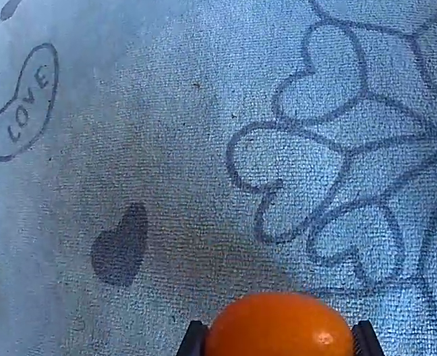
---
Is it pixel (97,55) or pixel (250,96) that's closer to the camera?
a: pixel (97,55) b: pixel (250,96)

b

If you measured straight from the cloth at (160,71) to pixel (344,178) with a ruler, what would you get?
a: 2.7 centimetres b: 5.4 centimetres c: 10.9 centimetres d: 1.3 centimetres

c

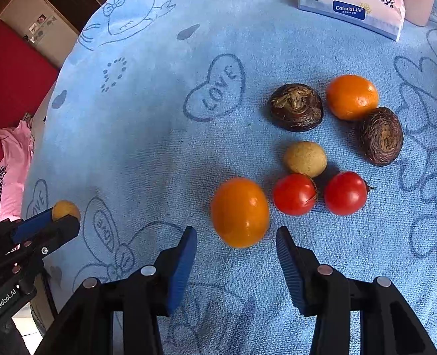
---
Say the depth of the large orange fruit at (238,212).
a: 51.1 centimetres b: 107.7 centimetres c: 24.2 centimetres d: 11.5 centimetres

d

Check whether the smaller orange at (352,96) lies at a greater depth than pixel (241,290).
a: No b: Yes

a

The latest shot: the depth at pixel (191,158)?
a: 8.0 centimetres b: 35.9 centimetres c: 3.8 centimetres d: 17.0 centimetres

d

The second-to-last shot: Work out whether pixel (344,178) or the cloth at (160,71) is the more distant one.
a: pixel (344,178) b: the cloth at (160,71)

b

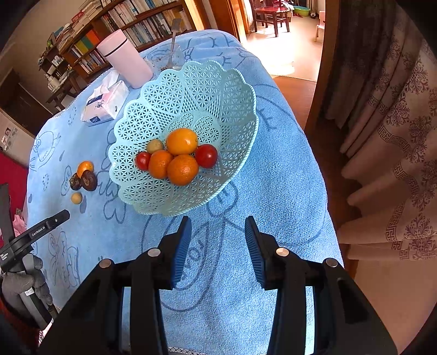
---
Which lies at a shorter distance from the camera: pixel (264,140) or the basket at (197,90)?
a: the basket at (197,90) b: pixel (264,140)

b

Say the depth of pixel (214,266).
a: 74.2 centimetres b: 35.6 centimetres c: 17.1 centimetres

c

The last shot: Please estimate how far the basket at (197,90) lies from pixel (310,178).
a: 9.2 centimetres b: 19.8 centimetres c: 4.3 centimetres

b

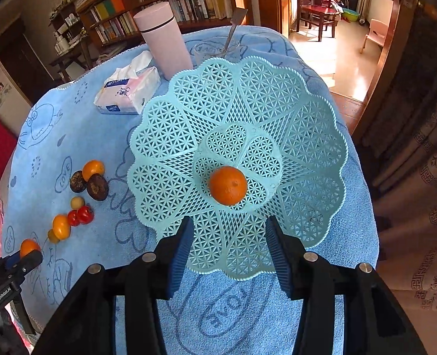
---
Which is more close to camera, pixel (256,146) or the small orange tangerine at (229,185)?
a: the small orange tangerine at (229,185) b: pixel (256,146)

a

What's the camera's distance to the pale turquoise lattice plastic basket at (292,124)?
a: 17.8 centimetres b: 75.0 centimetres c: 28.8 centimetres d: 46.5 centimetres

a

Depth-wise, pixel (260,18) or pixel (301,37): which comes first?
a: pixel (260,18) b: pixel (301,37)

a

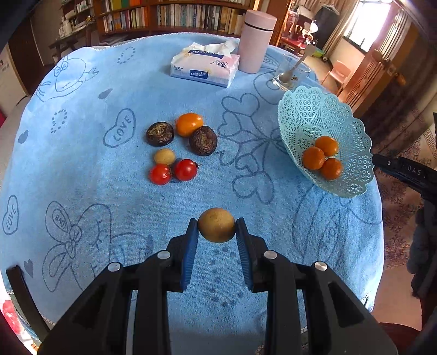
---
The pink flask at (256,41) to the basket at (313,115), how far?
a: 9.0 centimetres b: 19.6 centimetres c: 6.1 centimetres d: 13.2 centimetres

b

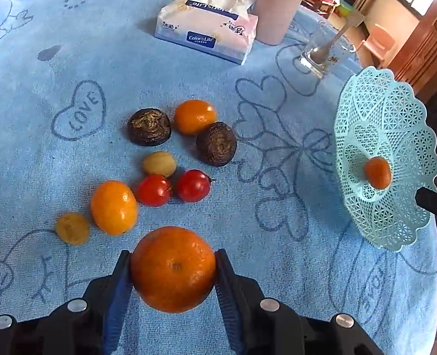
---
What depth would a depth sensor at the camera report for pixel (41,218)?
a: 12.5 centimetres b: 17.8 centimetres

b

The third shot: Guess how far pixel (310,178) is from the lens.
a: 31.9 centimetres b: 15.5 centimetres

b

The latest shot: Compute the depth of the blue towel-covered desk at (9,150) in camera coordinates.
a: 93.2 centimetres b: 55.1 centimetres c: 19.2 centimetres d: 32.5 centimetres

c

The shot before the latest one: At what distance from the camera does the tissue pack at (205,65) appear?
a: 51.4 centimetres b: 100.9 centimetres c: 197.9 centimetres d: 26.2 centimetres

d

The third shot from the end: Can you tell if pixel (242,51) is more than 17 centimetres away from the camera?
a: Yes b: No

a

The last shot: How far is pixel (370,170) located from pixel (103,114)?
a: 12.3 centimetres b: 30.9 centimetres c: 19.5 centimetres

b

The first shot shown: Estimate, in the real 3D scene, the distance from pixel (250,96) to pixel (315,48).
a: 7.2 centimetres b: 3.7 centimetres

b

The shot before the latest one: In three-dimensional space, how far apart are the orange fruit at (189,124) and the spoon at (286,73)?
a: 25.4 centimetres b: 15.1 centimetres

a

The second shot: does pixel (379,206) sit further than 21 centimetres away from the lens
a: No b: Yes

a

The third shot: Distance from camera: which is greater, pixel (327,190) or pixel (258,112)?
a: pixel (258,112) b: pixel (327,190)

b

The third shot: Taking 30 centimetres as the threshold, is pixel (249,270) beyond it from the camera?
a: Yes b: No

b

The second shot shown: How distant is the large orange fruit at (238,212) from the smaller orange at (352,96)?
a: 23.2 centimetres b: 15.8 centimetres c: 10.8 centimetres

c

